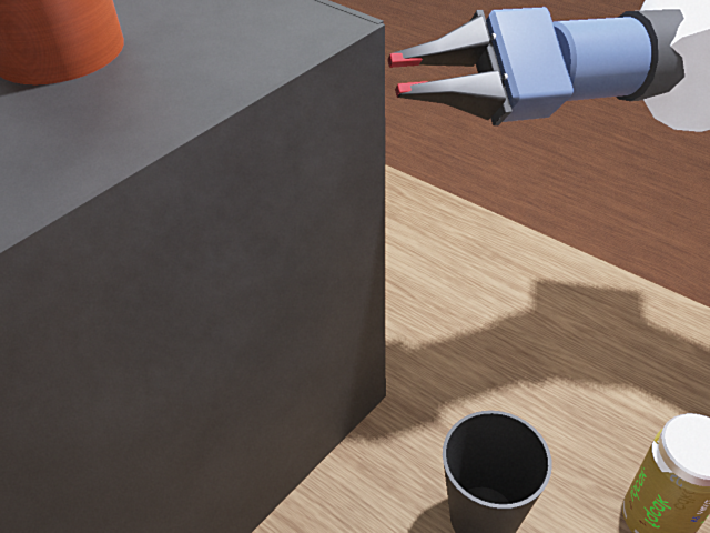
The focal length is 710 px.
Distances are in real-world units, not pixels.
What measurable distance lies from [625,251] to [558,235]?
17.2 centimetres

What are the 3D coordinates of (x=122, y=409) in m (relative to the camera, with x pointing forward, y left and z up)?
(0.444, 0.146, -0.089)

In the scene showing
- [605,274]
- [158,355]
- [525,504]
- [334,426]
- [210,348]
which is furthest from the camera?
[605,274]

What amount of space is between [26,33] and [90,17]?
0.123ft

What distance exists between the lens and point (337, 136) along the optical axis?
1.592 ft

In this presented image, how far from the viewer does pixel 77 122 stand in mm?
399

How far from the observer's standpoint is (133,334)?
42.0 cm

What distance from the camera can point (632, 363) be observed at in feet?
2.61

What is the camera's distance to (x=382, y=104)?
509 millimetres

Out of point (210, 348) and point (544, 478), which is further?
point (544, 478)

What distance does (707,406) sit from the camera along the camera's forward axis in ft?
2.47

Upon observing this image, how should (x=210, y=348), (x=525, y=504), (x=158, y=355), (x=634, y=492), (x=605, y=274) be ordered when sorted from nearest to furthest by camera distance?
(x=158, y=355) < (x=210, y=348) < (x=525, y=504) < (x=634, y=492) < (x=605, y=274)

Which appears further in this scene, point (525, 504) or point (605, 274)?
point (605, 274)

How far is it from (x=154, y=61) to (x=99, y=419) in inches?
8.80

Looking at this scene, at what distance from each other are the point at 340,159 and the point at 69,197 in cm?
20.2

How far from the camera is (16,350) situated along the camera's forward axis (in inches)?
14.13

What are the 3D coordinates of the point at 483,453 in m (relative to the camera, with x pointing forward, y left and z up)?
(0.661, -0.120, -0.174)

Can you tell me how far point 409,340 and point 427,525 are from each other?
22.4cm

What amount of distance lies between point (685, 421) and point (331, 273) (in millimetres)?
320

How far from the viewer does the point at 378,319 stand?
0.67 m

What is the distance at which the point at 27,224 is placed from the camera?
339 millimetres

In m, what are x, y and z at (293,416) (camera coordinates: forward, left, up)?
(0.629, 0.055, -0.133)

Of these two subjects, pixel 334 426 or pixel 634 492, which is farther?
pixel 334 426
